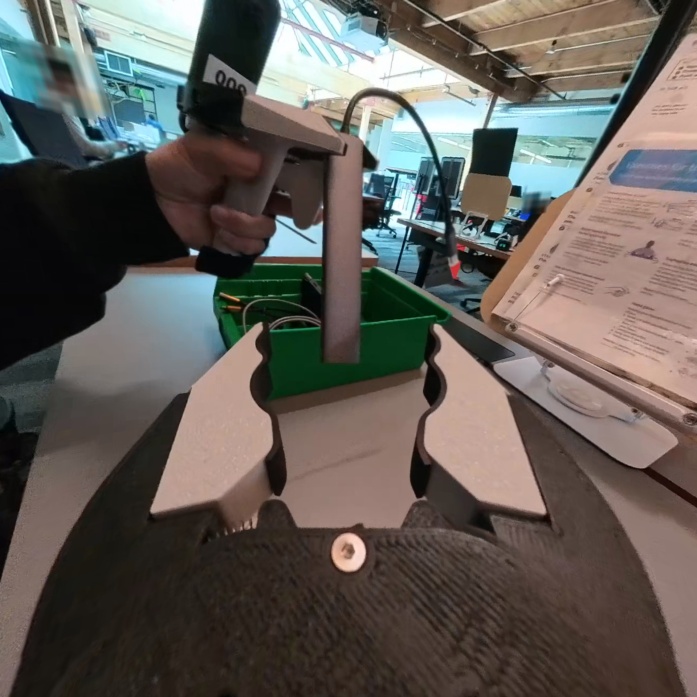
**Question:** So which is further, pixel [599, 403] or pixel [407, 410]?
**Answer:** Pixel [599, 403]

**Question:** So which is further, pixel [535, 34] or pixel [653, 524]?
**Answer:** Pixel [535, 34]

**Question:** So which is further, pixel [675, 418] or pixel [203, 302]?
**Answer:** Pixel [203, 302]

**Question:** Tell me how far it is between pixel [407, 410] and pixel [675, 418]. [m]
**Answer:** 0.268m

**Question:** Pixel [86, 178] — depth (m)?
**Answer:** 0.203m

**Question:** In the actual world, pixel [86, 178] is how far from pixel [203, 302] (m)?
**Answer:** 0.346m

